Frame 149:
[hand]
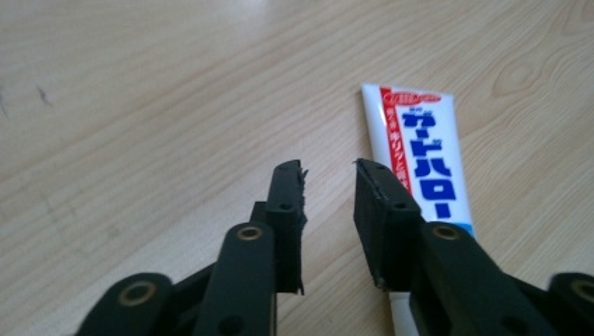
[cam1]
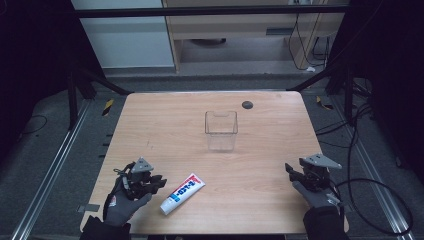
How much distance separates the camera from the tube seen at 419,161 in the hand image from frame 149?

Maybe 15.3 cm.

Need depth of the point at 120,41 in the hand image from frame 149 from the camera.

Maybe 20.1 cm.

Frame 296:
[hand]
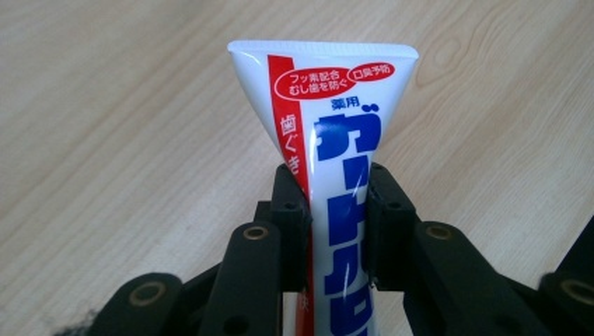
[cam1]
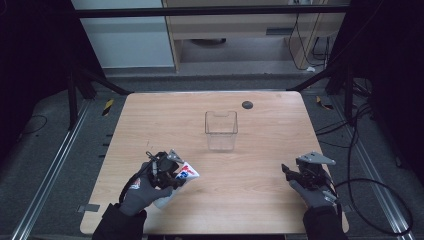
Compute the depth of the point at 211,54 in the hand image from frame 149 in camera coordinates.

20.2 cm or so.

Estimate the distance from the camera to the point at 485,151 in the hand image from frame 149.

Somewhere near 18.7 cm.

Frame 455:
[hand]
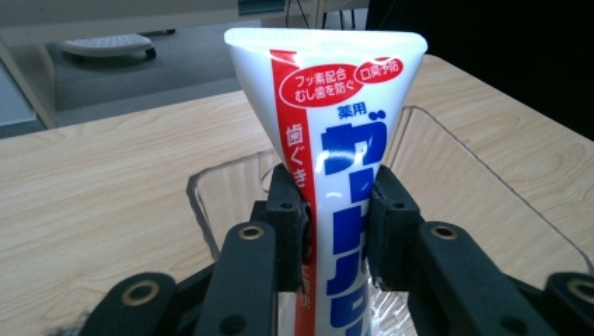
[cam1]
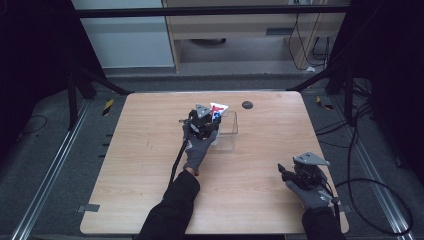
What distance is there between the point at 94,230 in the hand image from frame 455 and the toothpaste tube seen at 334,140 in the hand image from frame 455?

Roughly 20.3 cm.

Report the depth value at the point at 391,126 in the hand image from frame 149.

Its depth is about 16.6 cm.

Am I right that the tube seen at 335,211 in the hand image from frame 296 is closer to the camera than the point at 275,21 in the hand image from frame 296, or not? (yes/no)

yes

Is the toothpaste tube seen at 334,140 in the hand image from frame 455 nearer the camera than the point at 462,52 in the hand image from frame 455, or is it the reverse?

That would be the toothpaste tube seen at 334,140 in the hand image from frame 455.

